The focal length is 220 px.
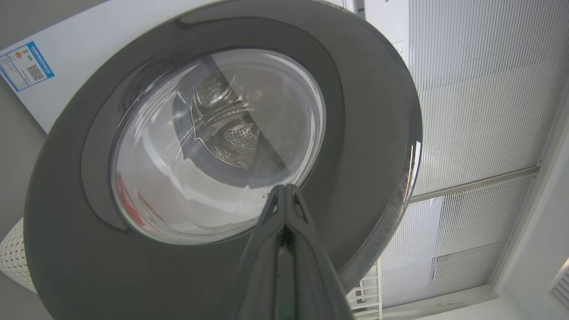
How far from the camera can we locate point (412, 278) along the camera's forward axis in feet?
8.071

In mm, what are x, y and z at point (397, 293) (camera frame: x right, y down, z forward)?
(1322, 1453, 2564)

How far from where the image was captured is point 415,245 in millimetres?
2228

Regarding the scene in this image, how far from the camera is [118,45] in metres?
0.403

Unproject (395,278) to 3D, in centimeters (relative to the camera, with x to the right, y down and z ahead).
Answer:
(123.2, 120.9, 243.5)

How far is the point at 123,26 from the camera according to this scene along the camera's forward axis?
15.39 inches

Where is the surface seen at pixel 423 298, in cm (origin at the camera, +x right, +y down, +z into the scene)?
(170.6, 158.0, 265.3)

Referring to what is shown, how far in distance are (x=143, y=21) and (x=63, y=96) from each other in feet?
0.836

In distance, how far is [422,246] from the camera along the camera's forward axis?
224.0 cm

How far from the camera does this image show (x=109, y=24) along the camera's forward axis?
387 millimetres

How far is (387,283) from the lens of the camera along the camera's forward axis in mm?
2465

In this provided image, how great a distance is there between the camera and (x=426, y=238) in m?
2.188

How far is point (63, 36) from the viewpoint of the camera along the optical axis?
0.389 meters
